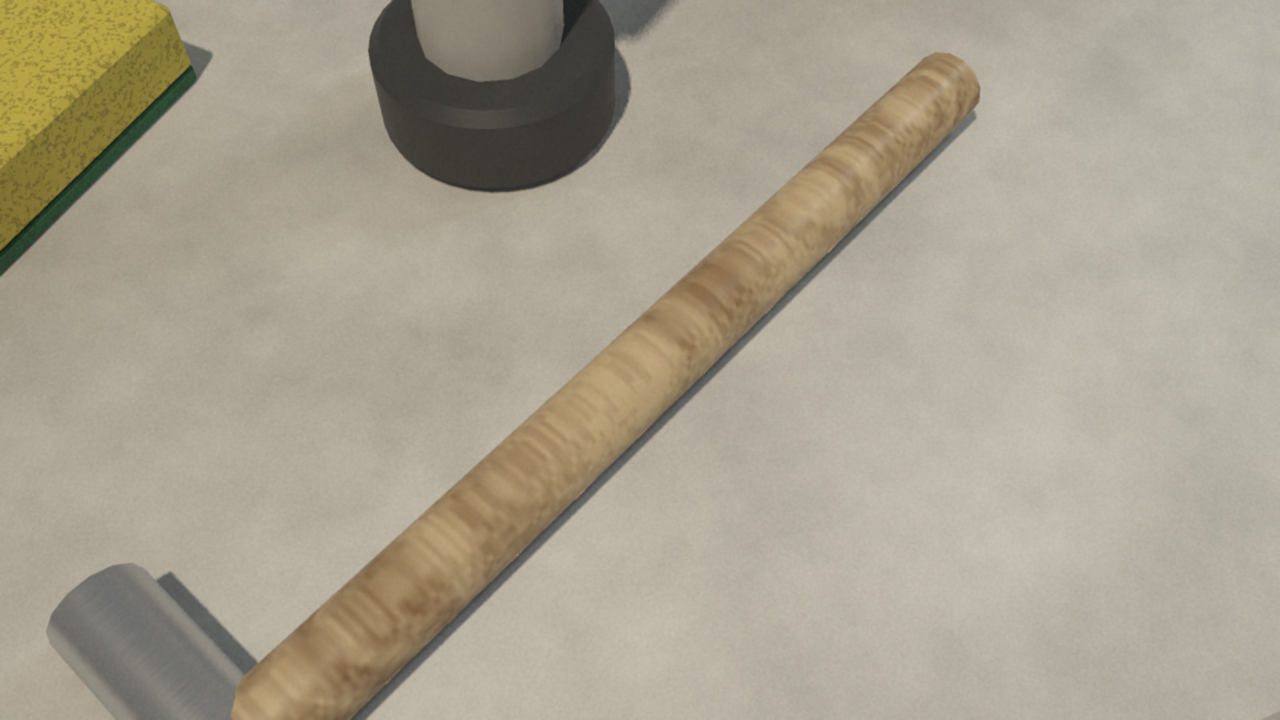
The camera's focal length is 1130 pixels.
Could you estimate how far the spot at pixel [645, 269] is from the camera? I need it in mm. Tell me briefly. Somewhere near 361 millimeters.
Estimate how far the spot at pixel [634, 336] lies from the spot at pixel [277, 666] in the physical scene. I need it in mm. Tell me briefly. Somewhere around 126 millimeters.
From the viewpoint of this shot, is the spot at pixel [634, 336] under 200 millimeters away? Return a boolean. False
What is the depth value of the spot at pixel [817, 295]? I need it in mm. Tell me briefly. 356 millimeters from the camera.
